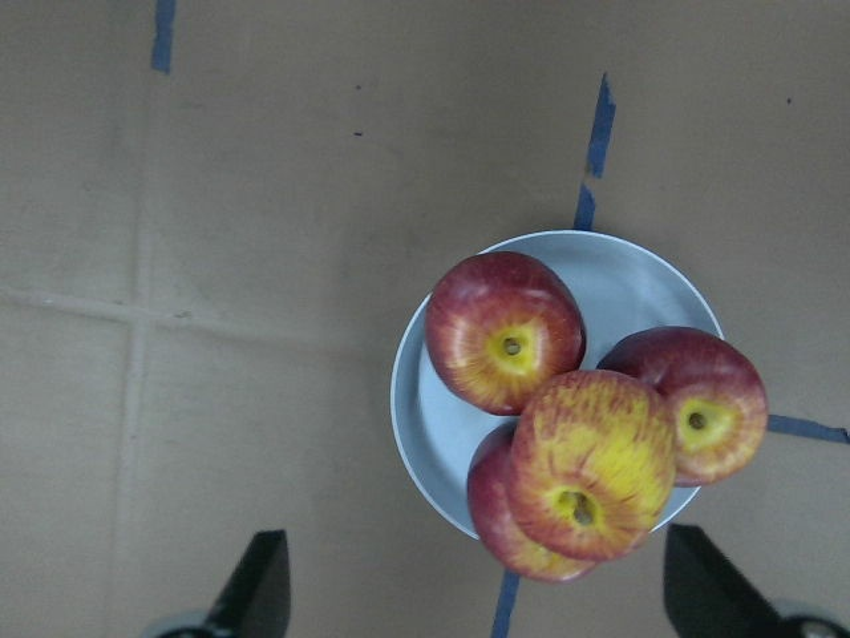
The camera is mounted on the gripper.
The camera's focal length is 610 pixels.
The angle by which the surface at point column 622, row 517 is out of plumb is 76°.
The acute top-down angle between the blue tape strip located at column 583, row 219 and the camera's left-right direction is 84°.
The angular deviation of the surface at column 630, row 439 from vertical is 65°.
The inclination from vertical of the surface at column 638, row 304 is 77°.
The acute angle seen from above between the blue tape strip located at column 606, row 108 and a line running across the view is 81°.
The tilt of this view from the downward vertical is 10°.
